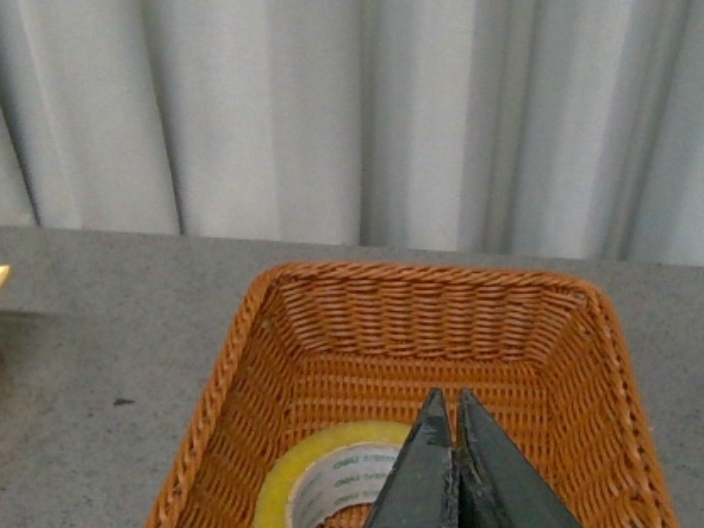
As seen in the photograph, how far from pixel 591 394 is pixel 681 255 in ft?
0.942

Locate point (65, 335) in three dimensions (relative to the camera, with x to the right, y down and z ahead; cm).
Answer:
(-22.1, 5.5, 52.9)

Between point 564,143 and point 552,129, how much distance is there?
0.051 feet

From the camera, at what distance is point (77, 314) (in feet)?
1.807

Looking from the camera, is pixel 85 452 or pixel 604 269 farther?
pixel 604 269

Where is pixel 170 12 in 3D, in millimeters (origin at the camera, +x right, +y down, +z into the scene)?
(-147, -204, 548)

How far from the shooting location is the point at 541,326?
46.4cm

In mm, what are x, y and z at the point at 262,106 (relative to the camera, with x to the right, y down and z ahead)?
(-74, -130, 559)

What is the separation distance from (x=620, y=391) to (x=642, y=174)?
1.015 ft

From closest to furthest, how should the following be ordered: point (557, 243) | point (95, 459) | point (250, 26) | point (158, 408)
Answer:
point (95, 459), point (158, 408), point (250, 26), point (557, 243)

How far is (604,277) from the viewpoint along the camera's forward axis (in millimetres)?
591

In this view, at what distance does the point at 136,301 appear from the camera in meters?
0.565

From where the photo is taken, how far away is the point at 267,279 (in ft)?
1.540

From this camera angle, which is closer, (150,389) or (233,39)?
(150,389)

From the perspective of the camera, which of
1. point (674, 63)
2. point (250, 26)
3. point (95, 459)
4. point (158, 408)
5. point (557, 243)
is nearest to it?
point (95, 459)

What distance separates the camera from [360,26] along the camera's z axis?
1.751ft

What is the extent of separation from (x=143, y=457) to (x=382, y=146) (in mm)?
325

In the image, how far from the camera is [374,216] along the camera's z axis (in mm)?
643

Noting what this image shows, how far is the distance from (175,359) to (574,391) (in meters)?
0.282

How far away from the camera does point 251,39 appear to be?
528mm

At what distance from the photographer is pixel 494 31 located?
0.523 m

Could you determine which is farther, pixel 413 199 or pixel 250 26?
pixel 413 199

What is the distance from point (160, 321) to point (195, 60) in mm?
217
